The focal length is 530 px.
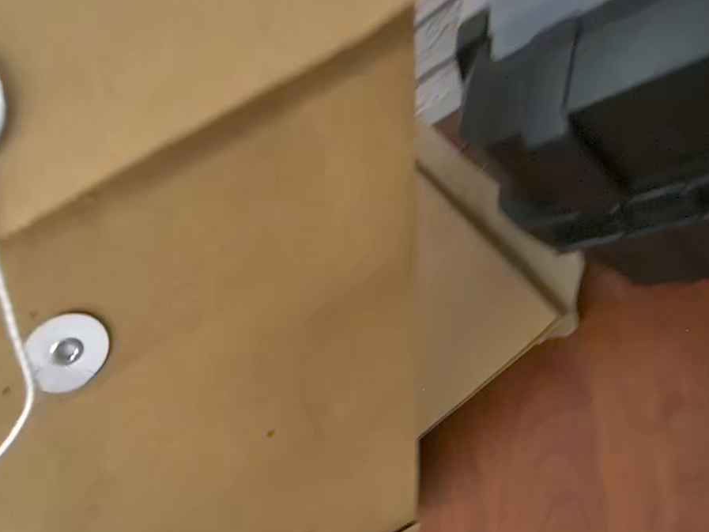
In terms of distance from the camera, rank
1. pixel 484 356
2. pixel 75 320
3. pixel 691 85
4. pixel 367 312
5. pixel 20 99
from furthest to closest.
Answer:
1. pixel 484 356
2. pixel 691 85
3. pixel 367 312
4. pixel 75 320
5. pixel 20 99

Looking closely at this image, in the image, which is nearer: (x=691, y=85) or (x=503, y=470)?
(x=691, y=85)

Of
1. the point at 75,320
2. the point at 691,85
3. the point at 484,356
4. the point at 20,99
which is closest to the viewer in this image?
the point at 20,99

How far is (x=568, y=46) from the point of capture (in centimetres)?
23.2

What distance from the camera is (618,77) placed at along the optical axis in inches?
8.44

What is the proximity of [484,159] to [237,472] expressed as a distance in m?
0.172

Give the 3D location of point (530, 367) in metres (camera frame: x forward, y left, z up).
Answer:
(0.386, -0.110, -0.064)

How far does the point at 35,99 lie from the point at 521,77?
0.657 ft

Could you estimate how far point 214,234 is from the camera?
0.435 ft

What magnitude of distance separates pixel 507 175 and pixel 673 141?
0.188 feet

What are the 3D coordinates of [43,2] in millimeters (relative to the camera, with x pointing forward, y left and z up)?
(90, 56, 45)

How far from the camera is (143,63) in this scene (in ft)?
0.330

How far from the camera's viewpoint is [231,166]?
0.127 metres

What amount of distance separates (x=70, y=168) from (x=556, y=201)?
0.222 metres

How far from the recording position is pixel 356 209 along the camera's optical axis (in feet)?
0.516

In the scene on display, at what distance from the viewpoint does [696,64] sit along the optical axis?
20.4 cm

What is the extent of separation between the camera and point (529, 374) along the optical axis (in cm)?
38.5

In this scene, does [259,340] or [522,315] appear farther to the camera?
[522,315]

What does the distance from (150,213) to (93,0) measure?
0.042 meters

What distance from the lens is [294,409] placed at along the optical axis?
0.602ft

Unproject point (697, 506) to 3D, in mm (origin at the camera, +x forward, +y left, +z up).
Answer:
(304, -163, -112)

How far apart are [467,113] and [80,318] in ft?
0.661

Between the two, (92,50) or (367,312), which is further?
(367,312)
